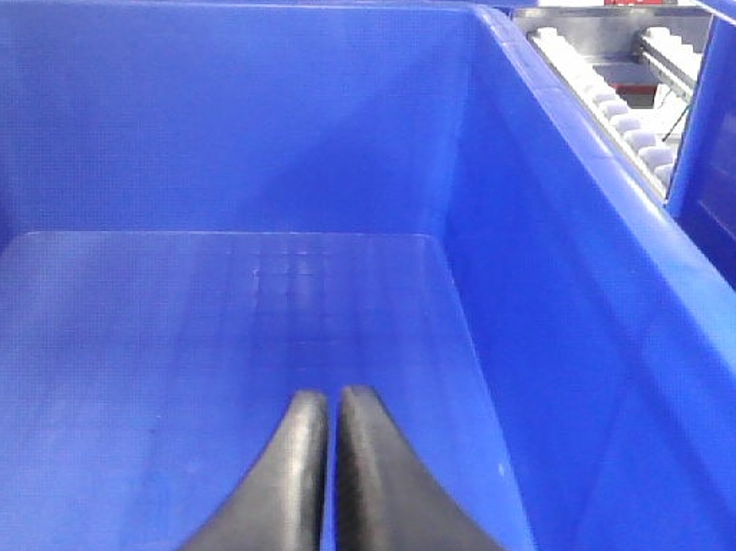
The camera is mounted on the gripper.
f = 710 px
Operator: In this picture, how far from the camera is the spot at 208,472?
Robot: about 12.9 in
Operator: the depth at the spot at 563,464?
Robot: about 10.8 in
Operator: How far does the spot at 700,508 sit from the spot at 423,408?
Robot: about 7.6 in
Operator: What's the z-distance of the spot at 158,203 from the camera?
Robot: about 18.7 in
